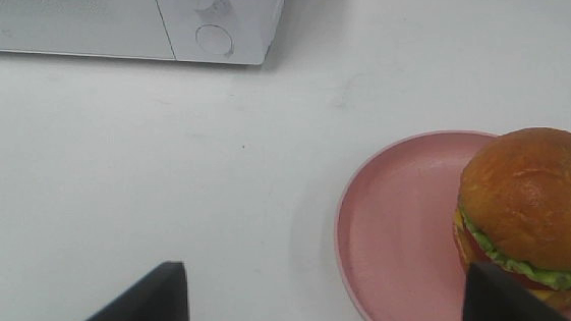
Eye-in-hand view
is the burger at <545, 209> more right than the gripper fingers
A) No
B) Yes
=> B) Yes
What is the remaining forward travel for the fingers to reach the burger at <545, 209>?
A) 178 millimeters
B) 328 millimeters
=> A) 178 millimeters
